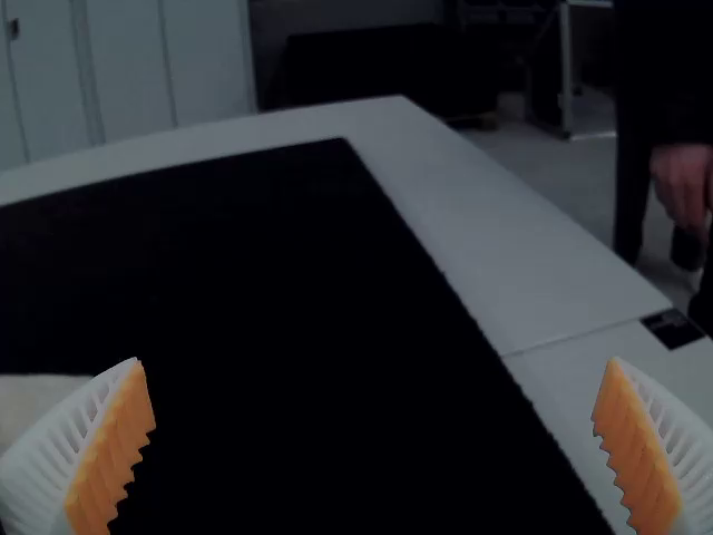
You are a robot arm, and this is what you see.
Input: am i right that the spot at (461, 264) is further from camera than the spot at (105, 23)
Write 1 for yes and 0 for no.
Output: 0
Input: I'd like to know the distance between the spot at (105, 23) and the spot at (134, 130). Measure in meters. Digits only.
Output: 0.68
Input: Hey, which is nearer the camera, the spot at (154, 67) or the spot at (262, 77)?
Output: spot at (154, 67)
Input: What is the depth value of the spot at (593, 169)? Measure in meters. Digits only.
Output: 2.68
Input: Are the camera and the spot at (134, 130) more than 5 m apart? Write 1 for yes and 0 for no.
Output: 0
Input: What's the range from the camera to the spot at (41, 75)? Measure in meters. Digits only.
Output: 2.82
